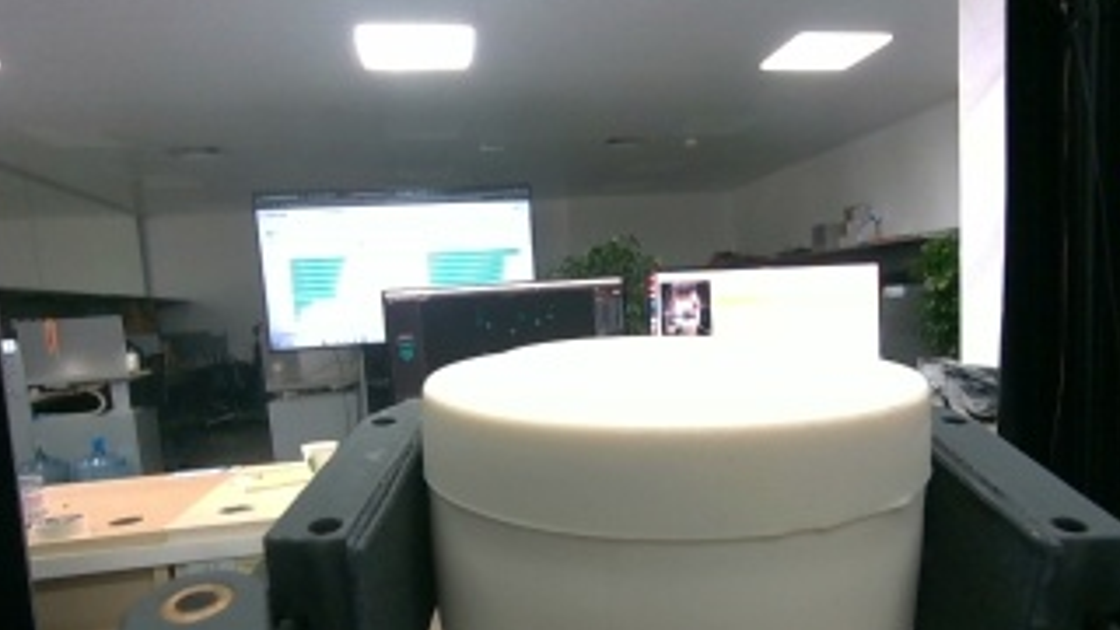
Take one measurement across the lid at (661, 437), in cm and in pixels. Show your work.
Real size ≈ 5.2 cm
Edges: (425, 437), (929, 437)
Size in pixels = 929 − 425 = 504 px
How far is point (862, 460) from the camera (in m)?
0.071
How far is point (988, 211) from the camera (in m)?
2.033
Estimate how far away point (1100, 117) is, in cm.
101.1
